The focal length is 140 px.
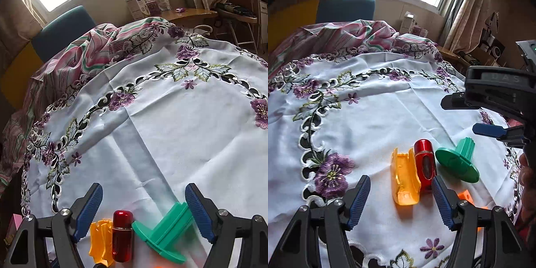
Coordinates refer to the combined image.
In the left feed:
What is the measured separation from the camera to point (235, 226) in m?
0.04

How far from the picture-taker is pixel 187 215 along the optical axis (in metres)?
0.11

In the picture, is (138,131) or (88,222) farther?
(138,131)

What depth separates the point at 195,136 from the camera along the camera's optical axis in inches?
6.98

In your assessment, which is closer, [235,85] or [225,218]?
[225,218]

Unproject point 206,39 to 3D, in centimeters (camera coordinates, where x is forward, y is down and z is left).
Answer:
(26.9, -27.0, -19.0)

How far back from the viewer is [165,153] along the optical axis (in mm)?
182

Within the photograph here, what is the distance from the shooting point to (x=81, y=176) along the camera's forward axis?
225mm

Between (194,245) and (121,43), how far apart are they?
1.540ft

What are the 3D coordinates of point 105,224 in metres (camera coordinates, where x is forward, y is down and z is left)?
(0.144, 0.115, 0.039)

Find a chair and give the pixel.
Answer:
(62, 30)

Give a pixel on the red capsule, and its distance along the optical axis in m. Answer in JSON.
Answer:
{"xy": [122, 236], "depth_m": 0.126}

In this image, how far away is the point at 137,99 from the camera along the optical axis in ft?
0.85

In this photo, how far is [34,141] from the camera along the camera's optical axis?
354mm

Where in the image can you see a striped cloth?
[84,50]

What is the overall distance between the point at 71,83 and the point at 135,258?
0.46m

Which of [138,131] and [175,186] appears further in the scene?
[138,131]

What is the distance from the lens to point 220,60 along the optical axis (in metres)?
0.23

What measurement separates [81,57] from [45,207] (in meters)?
0.46
